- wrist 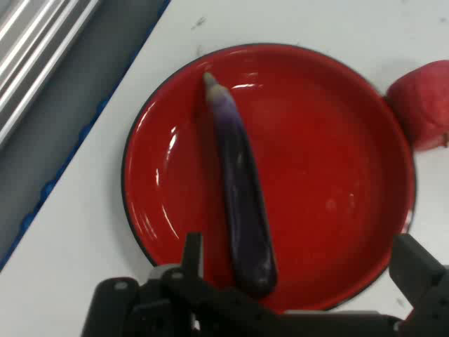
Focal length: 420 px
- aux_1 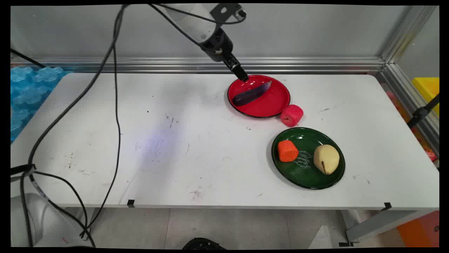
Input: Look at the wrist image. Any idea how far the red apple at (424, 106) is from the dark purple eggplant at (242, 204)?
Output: 17.0 cm
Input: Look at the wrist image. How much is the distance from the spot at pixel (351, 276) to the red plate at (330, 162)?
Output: 10.3 cm
